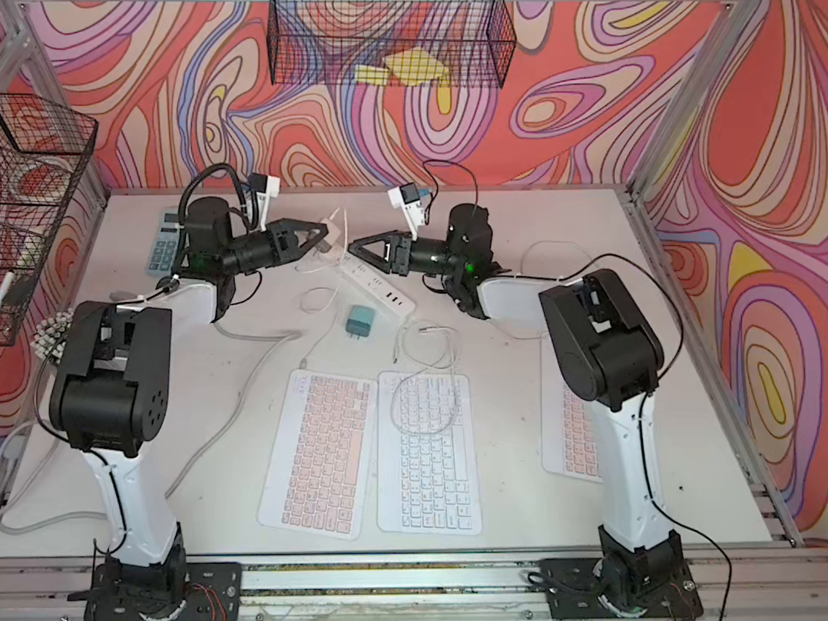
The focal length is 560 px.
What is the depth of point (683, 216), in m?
1.117
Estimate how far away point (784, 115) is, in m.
0.853
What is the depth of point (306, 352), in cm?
98.3
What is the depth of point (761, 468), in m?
0.907
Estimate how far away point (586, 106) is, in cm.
112.2
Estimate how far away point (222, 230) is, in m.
0.788
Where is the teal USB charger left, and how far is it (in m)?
(359, 321), 0.999 m
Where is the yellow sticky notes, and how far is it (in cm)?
(412, 67), 93.3 cm
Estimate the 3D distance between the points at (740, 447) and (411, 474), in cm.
53.8
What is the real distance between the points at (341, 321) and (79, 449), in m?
0.536
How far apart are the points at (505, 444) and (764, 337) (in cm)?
45.0
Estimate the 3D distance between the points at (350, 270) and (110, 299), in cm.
44.4
